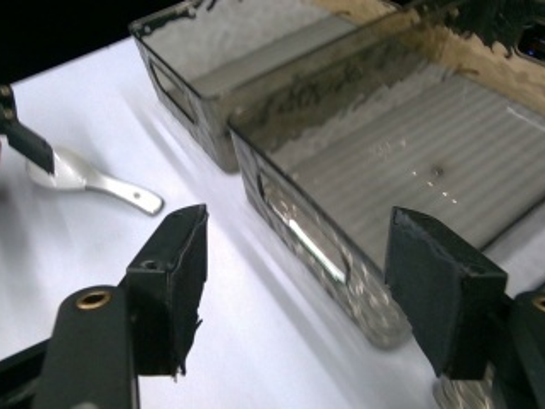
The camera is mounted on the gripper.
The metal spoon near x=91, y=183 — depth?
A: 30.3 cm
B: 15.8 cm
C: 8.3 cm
A
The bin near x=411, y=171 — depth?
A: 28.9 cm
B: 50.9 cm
A
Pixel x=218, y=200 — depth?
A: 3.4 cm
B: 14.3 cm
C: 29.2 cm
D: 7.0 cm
C
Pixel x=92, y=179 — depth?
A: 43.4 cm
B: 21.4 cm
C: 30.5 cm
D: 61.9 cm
C
